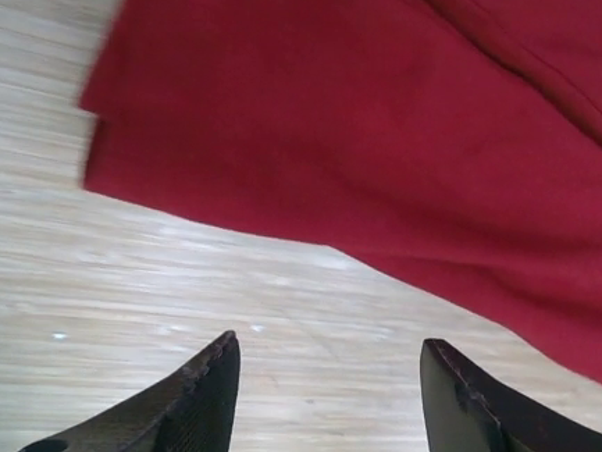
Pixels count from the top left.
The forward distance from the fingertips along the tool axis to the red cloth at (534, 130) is 4 inches.
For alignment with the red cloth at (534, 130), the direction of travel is right.
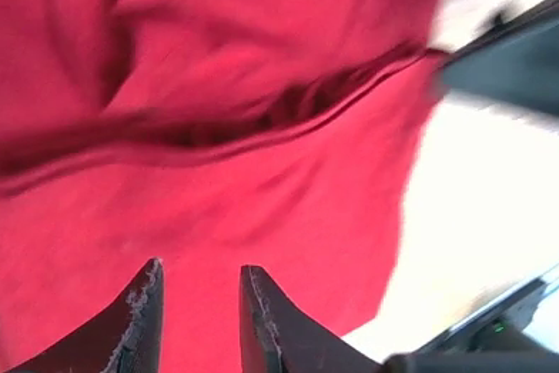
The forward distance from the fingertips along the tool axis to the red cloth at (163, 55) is 4 inches.
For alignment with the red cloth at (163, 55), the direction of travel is left.
